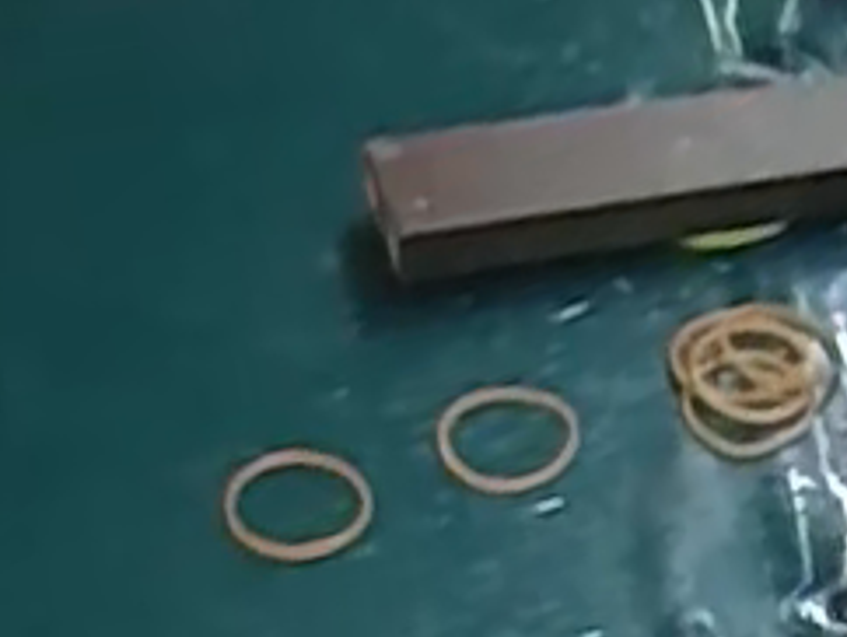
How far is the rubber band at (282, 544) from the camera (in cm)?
40.3
